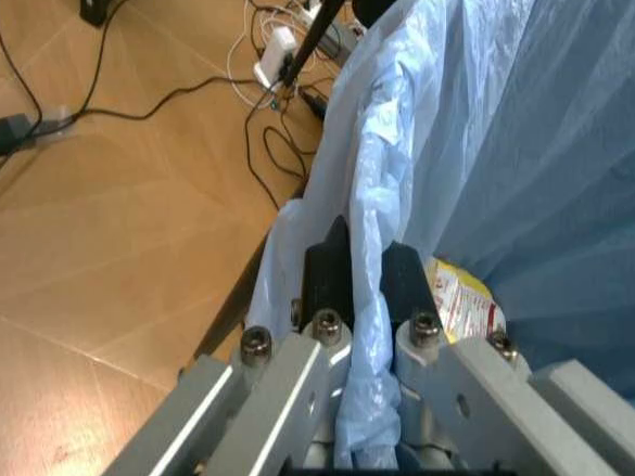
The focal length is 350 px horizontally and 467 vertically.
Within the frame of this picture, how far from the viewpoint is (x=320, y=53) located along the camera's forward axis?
147.9cm

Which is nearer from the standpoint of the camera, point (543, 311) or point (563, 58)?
point (563, 58)

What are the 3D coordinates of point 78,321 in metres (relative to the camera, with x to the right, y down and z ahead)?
(-0.486, 0.128, 0.728)

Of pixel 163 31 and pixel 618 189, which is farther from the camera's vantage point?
pixel 163 31

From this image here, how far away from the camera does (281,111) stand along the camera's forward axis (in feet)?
4.126

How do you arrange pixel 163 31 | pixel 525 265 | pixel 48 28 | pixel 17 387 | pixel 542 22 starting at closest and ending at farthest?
pixel 542 22 < pixel 525 265 < pixel 17 387 < pixel 48 28 < pixel 163 31

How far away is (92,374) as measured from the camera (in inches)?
27.72

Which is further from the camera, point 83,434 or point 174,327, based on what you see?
point 174,327

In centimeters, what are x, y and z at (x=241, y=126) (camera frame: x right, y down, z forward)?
(-24.3, -26.9, 113.9)

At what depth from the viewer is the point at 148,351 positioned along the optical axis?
766 millimetres

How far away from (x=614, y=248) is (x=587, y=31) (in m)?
0.087

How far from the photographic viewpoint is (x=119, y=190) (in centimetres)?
87.2

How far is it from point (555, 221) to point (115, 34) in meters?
1.204

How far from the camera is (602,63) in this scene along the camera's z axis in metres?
0.162

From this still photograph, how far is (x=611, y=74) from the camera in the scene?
162mm

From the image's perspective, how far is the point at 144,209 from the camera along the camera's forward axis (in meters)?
0.883

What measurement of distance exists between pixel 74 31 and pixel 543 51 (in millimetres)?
1187

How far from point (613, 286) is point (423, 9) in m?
0.159

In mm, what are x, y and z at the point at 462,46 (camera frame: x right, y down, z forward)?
(64, -63, 152)

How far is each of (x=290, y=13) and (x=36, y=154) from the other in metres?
1.054

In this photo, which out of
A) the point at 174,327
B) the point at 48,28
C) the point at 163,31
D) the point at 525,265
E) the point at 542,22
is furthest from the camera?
the point at 163,31

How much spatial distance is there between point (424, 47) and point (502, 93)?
0.243ft

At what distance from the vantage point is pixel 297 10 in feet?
5.087
